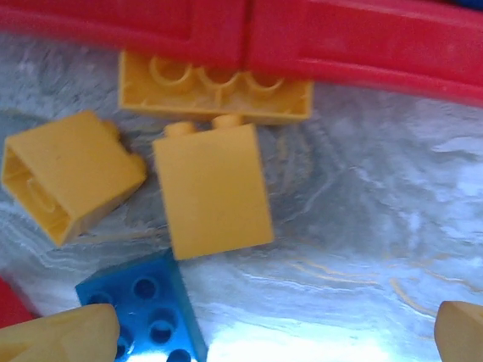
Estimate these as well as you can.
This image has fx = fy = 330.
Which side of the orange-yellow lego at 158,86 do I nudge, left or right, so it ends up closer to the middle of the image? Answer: left
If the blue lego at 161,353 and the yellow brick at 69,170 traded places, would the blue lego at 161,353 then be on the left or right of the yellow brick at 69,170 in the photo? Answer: left
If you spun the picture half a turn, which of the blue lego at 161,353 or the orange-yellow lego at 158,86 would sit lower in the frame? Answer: the orange-yellow lego
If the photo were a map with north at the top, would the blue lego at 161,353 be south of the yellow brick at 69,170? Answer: yes
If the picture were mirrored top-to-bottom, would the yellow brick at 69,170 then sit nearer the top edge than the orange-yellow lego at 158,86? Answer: yes
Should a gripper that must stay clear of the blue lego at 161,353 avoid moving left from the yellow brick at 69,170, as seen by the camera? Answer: no
